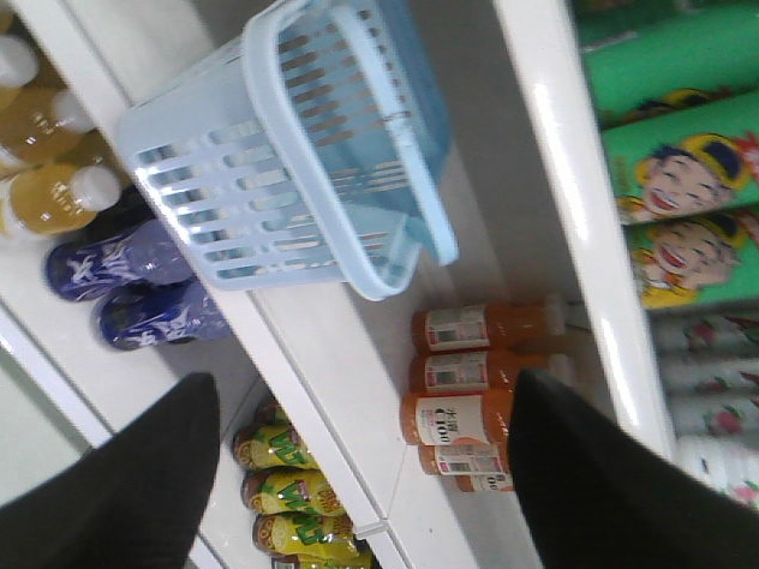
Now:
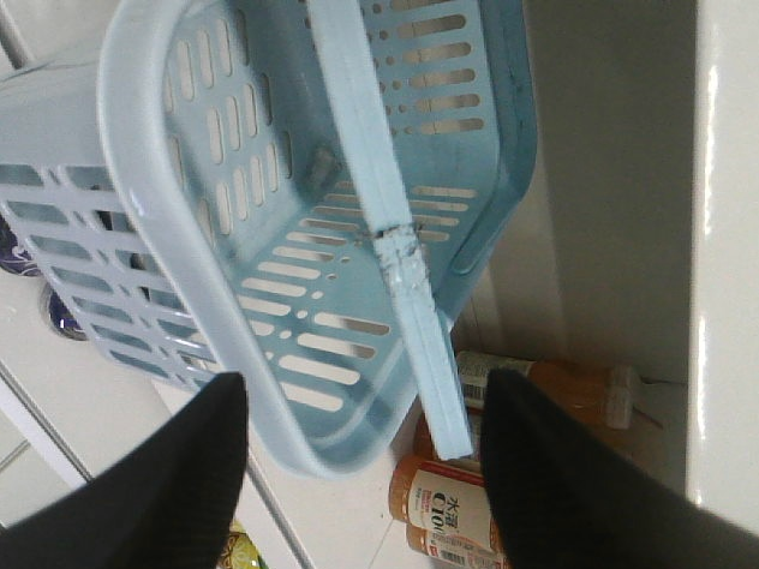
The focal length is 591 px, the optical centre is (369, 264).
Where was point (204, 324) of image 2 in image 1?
[299, 199]
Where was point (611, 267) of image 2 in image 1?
[523, 216]
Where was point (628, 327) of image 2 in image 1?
[547, 261]
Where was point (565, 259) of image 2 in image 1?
[489, 220]
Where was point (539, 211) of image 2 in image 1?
[462, 187]
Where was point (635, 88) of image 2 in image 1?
[505, 81]
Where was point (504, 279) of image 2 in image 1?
hidden
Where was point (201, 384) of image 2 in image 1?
[286, 267]
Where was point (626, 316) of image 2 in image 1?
[543, 253]
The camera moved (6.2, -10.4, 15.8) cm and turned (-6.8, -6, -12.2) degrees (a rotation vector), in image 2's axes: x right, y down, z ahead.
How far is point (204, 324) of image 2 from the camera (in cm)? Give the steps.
Match in image 1: (299, 199)
Lens distortion: small
With the camera's turn undone = (299, 199) rotated by (6.8, 6, 12.2) degrees = (383, 121)
Parallax in y = 121 − 324 = -203 px
Pixels from centre = 121 − 264 = -143 px
Depth = (focal length × move down − pixels from centre × move ahead) / parallax = (591 × (-10.4) − (-143) × 15.8) / (-203) = (-6146.4 − (-2259.4)) / (-203) = -3887 / (-203) = 19.1 cm
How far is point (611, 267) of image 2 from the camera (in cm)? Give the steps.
Match in image 1: (523, 216)
Lens distortion: small
With the camera's turn undone = (523, 216) rotated by (6.8, 6, 12.2) degrees = (608, 184)
Parallax in y = 184 − 267 = -83 px
Pixels from centre = 184 − 264 = -80 px
Depth = (focal length × move down − pixels from centre × move ahead) / parallax = (591 × (-10.4) − (-80) × 15.8) / (-83) = (-6146.4 − (-1264)) / (-83) = -4882.4 / (-83) = 58.8 cm
